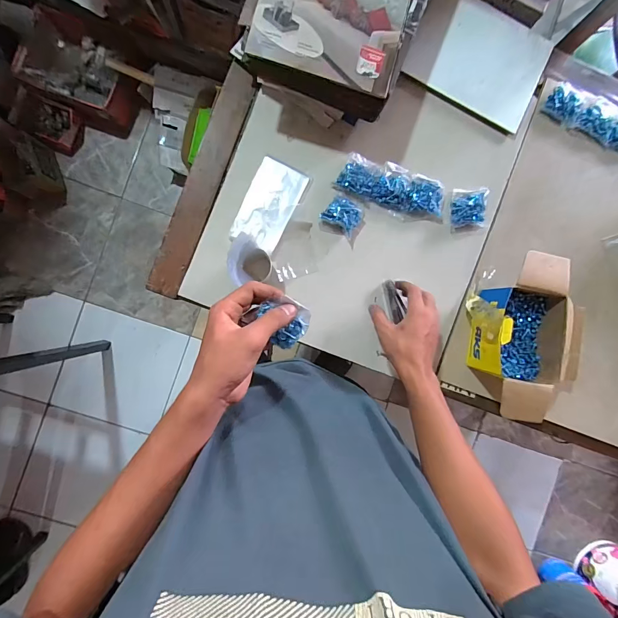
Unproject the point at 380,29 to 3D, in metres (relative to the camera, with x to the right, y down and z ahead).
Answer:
(0.105, -0.409, 0.513)

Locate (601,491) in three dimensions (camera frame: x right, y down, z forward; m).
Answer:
(1.266, 0.791, 1.515)

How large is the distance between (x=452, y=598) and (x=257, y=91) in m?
0.701

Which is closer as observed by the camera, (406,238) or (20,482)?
(406,238)

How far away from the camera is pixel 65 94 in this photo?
1237mm

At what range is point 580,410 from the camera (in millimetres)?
717

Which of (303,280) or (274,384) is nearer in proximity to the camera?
(274,384)

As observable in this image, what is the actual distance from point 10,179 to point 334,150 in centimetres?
119.9

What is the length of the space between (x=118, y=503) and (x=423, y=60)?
791 millimetres

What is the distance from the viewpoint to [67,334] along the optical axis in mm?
1371

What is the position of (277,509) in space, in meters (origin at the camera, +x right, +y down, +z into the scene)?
(-0.023, 0.142, 0.248)

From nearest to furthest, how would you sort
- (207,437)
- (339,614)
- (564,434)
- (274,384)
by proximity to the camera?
(339,614)
(207,437)
(274,384)
(564,434)

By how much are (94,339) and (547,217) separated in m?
1.433

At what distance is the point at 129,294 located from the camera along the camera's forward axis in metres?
1.321

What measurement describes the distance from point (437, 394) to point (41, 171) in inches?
56.52

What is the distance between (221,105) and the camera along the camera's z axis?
1.986 ft

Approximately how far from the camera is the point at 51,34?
1.218 m

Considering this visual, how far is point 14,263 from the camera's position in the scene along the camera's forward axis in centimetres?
123.4

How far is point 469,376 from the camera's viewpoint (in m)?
0.672

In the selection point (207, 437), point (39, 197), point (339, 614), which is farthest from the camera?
point (39, 197)

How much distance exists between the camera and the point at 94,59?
1179 mm

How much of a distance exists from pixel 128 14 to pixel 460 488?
4.811 feet

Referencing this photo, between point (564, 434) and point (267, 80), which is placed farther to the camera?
point (564, 434)
